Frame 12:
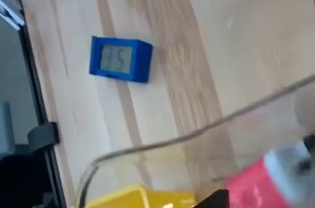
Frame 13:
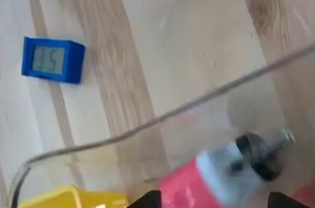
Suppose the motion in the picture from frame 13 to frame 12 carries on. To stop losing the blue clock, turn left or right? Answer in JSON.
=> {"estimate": "right"}
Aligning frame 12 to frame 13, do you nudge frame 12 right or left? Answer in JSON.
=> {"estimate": "left"}
